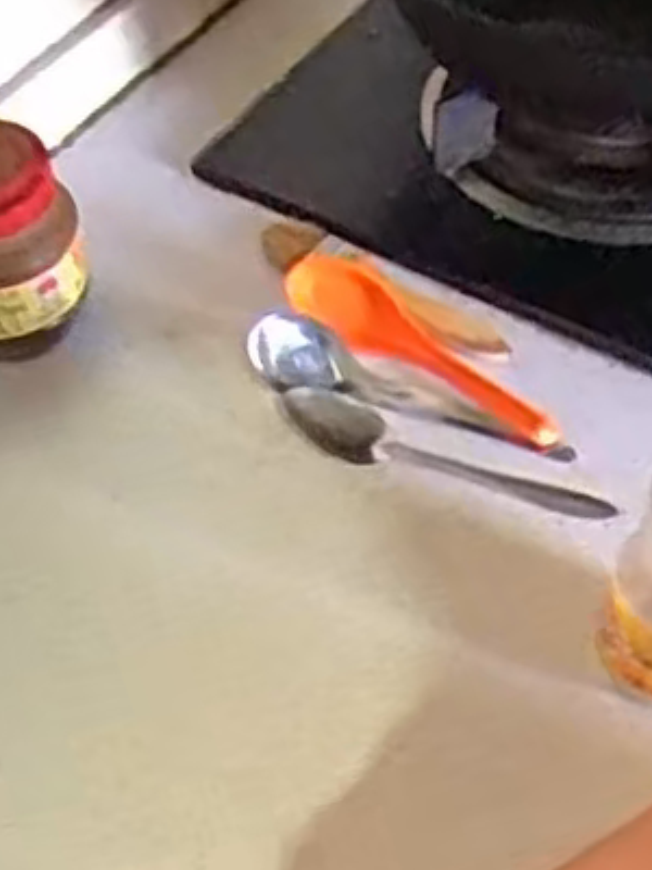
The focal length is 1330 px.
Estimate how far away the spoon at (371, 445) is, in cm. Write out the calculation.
Edge pixels: (278, 393), (595, 519)
Physical size across the line of sight ≈ 17.0 cm
Size in the image = √((595 − 278)² + (519 − 393)²) = 341 px
Distance = focal length × physical size / size in the image = 1330 × 17.0 / 341 = 66.3 cm
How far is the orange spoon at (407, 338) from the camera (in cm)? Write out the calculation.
Edge pixels: (297, 261), (550, 448)
Physical size across the line of sight ≈ 16.4 cm
Size in the image = √((550 − 297)² + (448 − 261)²) = 315 px
Distance = focal length × physical size / size in the image = 1330 × 16.4 / 315 = 69.2 cm
